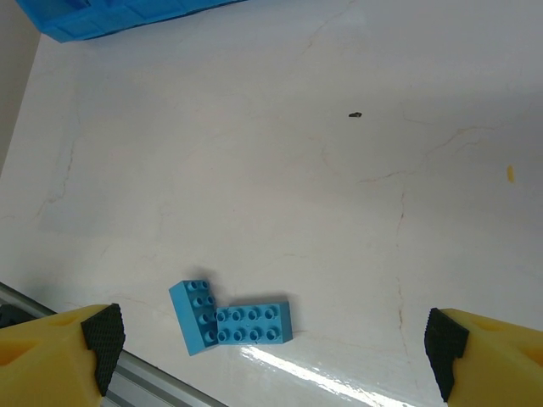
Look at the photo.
Tell me if the table at (339, 170) is beyond 25 inches from the camera. -> no
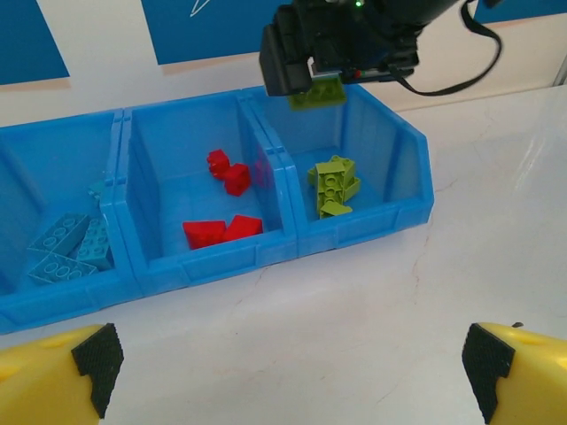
Tell me if the tray at (213, 260) is beyond 24 inches from the camera. -> no
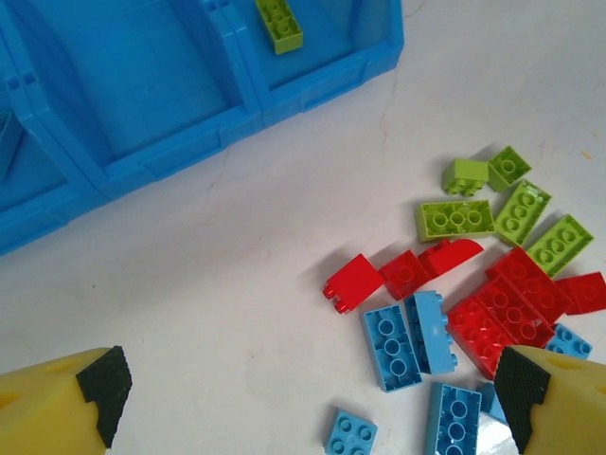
Tell me if the flat red plate at (502, 313) is beyond 30 inches from the camera. -> no
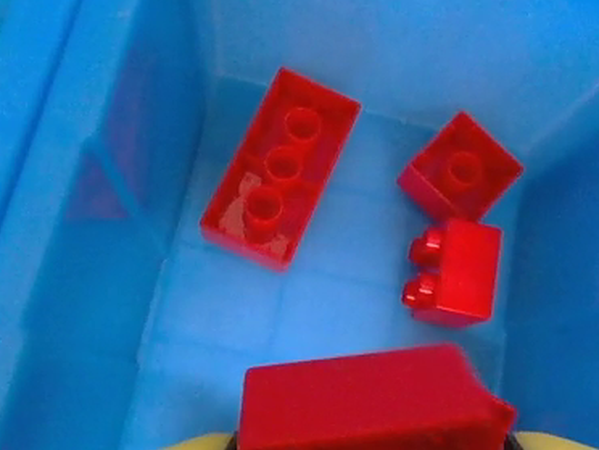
Tell me if the spot at (144, 412) is beyond 4 inches from the camera. -> yes
